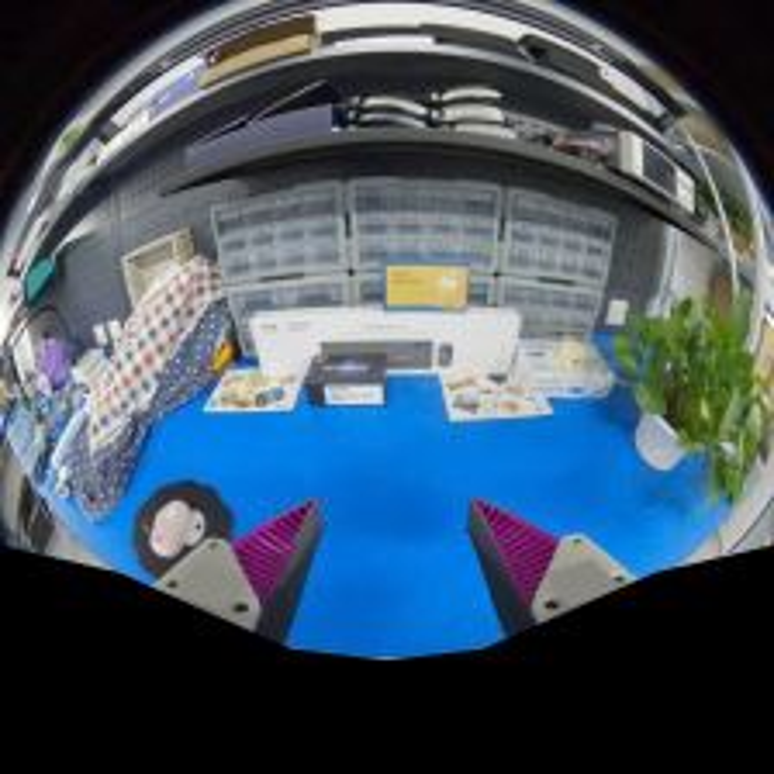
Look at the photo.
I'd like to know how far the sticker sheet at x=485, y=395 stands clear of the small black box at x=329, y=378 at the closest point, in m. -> 0.113
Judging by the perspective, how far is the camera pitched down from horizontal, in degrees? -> 38
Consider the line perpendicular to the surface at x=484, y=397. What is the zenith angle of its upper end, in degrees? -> 1
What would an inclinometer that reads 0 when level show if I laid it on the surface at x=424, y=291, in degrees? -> 90
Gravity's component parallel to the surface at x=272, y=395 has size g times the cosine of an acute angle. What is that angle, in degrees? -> 89
